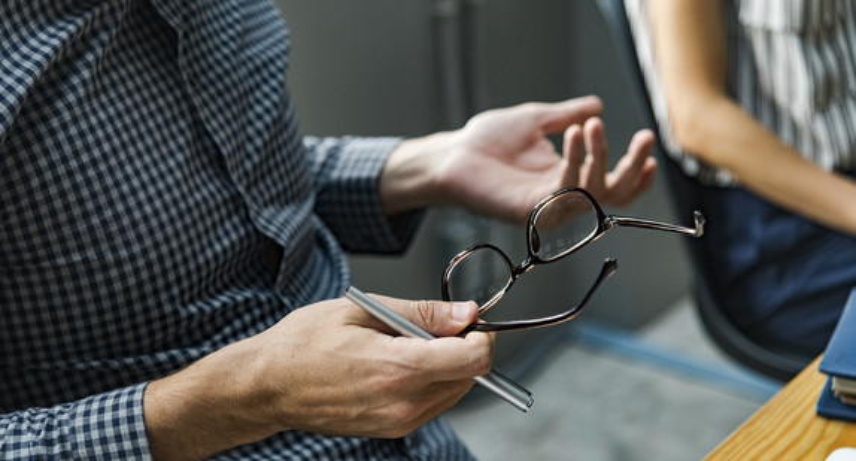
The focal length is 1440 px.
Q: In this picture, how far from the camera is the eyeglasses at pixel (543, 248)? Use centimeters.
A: approx. 94.6 centimeters
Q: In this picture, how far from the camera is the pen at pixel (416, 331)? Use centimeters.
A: approx. 84.6 centimeters
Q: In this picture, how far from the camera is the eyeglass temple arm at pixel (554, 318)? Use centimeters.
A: approx. 85.3 centimeters
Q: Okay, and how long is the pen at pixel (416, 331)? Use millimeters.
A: approx. 125 millimeters
